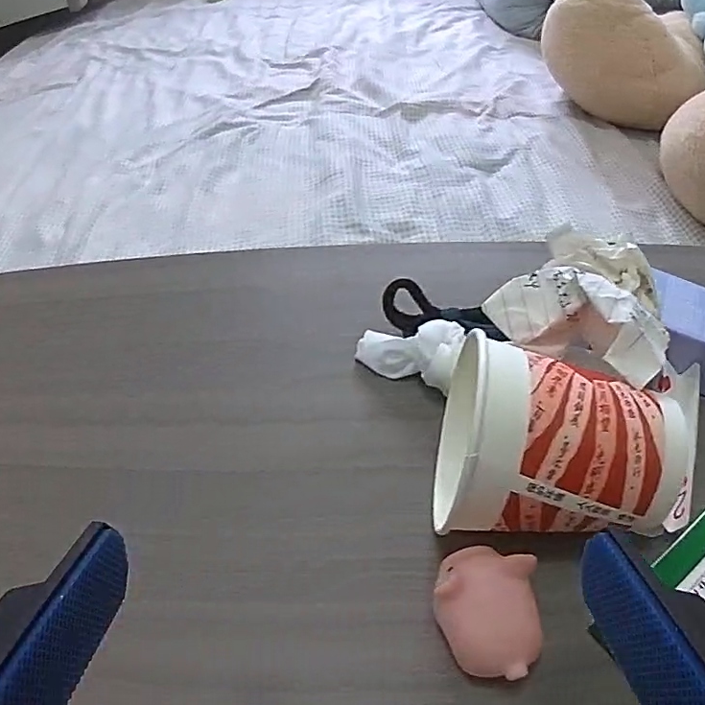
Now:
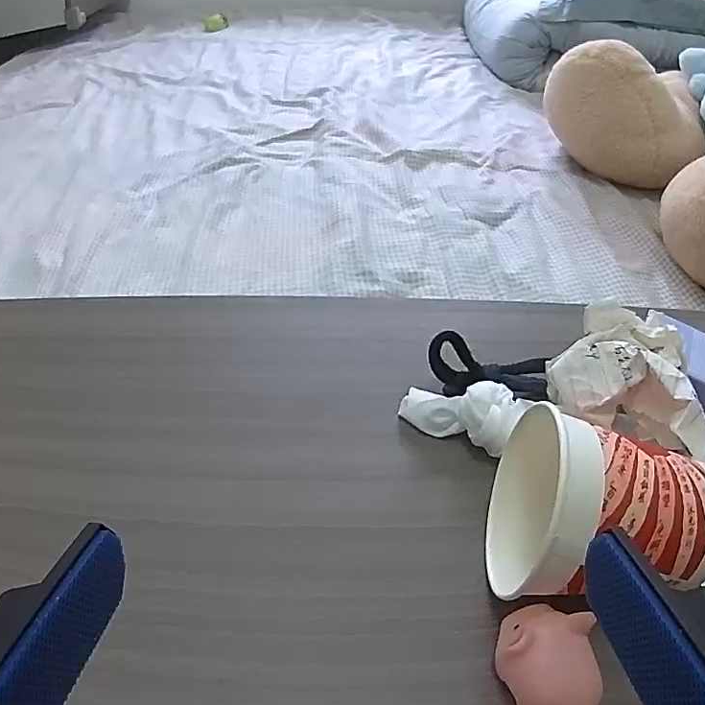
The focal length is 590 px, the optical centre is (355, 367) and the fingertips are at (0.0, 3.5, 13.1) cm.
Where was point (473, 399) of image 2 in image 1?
[422, 339]
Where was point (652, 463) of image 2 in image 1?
[590, 386]
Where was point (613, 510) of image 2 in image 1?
[541, 431]
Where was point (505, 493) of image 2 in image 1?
[451, 432]
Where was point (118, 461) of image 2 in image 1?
[105, 415]
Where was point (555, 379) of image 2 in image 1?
[490, 312]
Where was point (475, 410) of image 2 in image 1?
[423, 349]
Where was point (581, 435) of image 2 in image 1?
[507, 359]
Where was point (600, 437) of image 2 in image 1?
[530, 360]
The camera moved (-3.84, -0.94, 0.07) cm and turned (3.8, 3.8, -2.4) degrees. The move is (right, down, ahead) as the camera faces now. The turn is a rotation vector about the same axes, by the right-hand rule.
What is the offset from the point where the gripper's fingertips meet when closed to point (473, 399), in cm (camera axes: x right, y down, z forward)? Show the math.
Same point in image 1: (422, 339)
Lens distortion: small
Corrected for the turn = (422, 339) rotated by (-3.8, -3.8, 2.4) degrees = (383, 380)
Parallax in x = 383 - 473 = -90 px
Pixels from centre = 383 - 355 = 28 px
Depth = (focal length · move right - pixels from centre · move ahead) / parallax = (590 · (-3.84) - 28 · 0.07) / (-90) = (-2265.6 - 1.96) / (-90) = -2267.56 / (-90) = 25.2 cm
Right of the camera = (x - centre x) · depth / focal length = (473 - 355) · 25.2 / 590 = 5.0 cm
Down from the camera = (y - centre y) · depth / focal length = (399 - 367) · 25.2 / 590 = 1.4 cm
Offset = (right, down, depth) - fingertips = (5.0, 1.4, 25.2) - (0.0, 3.5, 13.1) = (5.0, -2.1, 12.1) cm
Between the fingers? no
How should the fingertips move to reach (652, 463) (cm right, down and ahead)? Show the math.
Same point in image 1: (590, 386)
Lens distortion: too large to triangulate
Depth ≈ 18.5 cm
Right of the camera ≈ 10.4 cm
Down from the camera ≈ 3.4 cm
Offset = (right, down, depth) - fingertips = (10.4, 3.4, 18.5) - (0.0, 3.5, 13.1) = (10.4, -0.1, 5.4) cm
Between the fingers? no
